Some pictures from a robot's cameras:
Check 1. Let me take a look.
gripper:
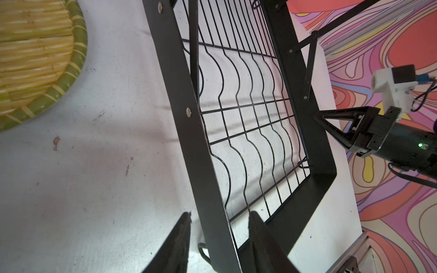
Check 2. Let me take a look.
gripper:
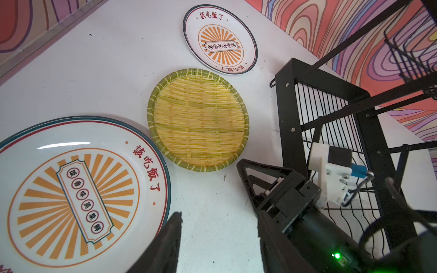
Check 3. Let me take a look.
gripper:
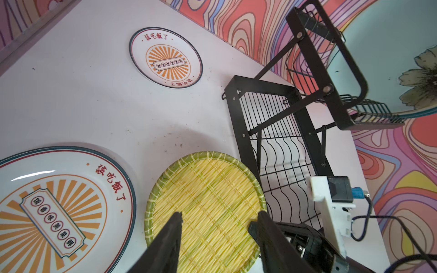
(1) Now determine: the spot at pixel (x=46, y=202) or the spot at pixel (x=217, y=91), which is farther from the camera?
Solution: The spot at pixel (x=217, y=91).
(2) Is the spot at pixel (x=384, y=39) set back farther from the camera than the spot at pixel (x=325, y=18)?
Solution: Yes.
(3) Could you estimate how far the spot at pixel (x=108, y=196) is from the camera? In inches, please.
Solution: 9.7 inches.
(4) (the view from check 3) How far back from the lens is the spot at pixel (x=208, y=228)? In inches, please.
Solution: 8.7 inches.
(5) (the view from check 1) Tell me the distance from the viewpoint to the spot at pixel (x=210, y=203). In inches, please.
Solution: 5.2 inches.
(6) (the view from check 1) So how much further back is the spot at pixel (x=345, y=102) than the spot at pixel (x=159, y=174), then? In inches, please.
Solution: 19.4 inches.
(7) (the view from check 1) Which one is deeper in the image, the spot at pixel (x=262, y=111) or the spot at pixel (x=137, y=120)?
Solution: The spot at pixel (x=262, y=111).
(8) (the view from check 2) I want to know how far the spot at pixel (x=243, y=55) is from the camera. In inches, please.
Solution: 14.6 inches.
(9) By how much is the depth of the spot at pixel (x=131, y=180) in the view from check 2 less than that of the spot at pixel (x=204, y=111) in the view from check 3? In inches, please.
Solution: 7.4 inches.
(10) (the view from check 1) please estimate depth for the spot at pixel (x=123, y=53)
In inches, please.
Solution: 6.6 inches.
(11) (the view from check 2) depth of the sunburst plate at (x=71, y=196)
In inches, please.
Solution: 7.3 inches.
